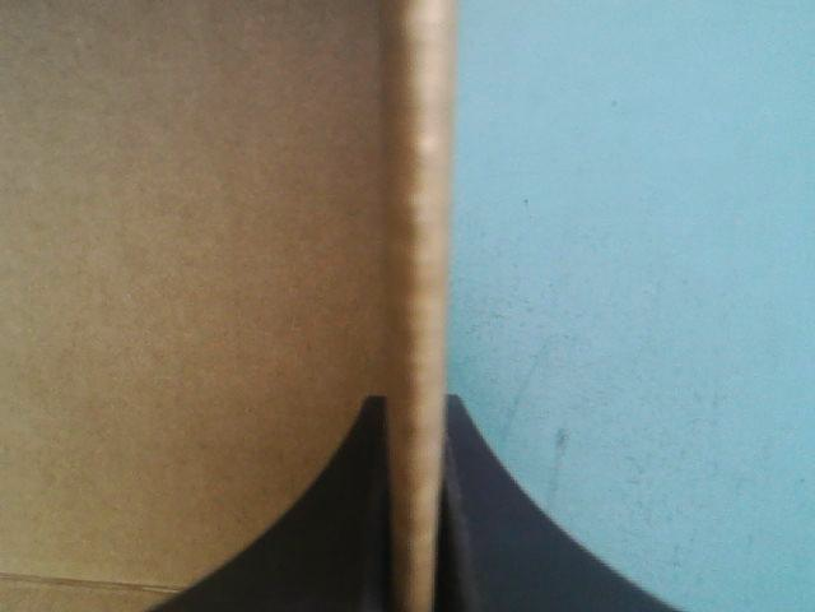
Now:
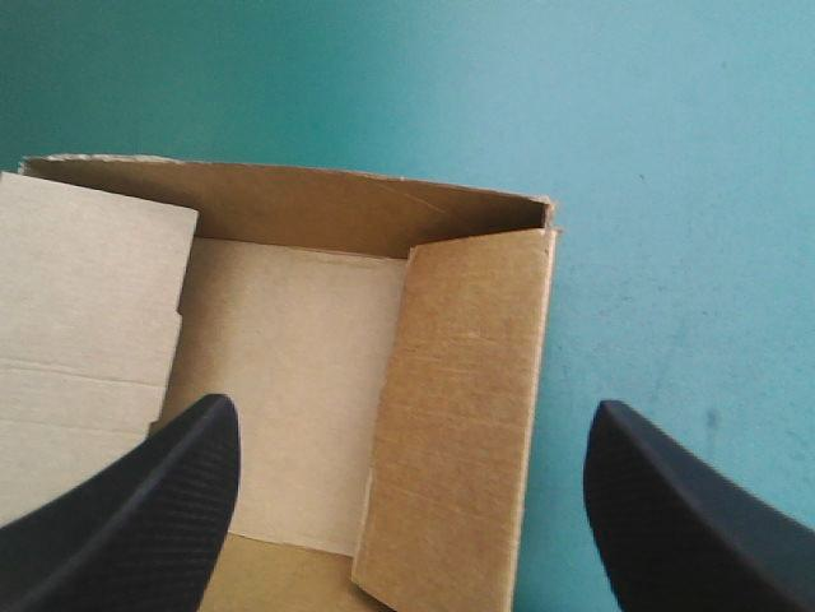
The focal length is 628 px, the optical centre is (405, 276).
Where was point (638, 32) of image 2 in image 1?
[539, 62]
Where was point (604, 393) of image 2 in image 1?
[465, 405]
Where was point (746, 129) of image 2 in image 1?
[625, 168]
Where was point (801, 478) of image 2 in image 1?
[635, 501]
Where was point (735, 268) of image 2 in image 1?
[599, 297]
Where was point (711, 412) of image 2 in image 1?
[561, 432]
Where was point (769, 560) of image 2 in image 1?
on the gripper
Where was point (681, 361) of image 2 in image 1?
[540, 381]
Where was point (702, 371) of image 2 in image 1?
[557, 392]
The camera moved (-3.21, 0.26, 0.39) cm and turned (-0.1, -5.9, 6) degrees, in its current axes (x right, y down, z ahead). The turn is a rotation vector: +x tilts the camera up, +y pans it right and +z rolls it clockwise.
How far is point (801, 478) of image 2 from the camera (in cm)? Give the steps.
Match in image 1: (635, 501)
Lens distortion: small
Without the rotation = (635, 501) rotated by (0.1, 5.9, -6) degrees = (735, 480)
Shift in x = 735 - 801 = -66 px
Pixels from centre = 735 - 405 = 330 px
Depth = (focal length * move right - pixels from centre * move ahead) / shift = (628 * (-3.21) - 330 * 0.39) / (-66) = (-2015.88 - 128.7) / (-66) = -2144.58 / (-66) = 32.5 cm
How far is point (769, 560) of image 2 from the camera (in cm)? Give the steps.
Match in image 1: it moves with the camera, so can't triangulate
Estimated depth ≈ 7.0 cm
